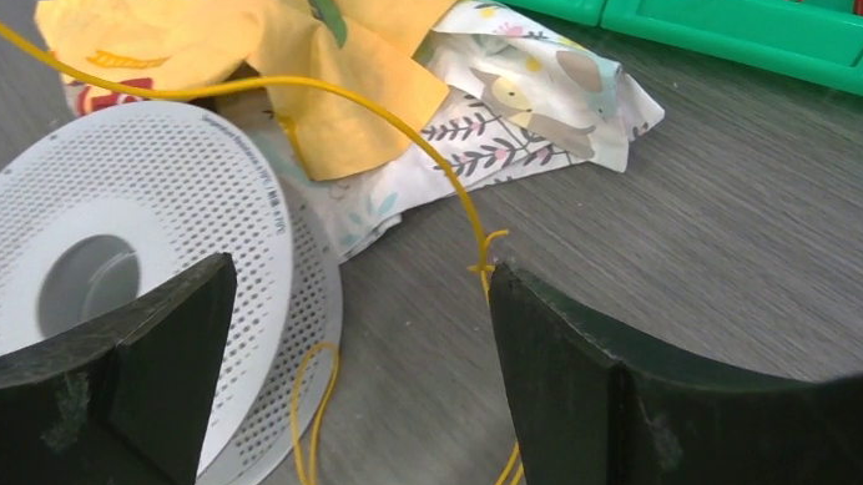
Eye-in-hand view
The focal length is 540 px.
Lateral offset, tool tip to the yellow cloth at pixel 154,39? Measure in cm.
13.7 centimeters left
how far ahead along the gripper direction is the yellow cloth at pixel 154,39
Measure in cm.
22.8 centimeters
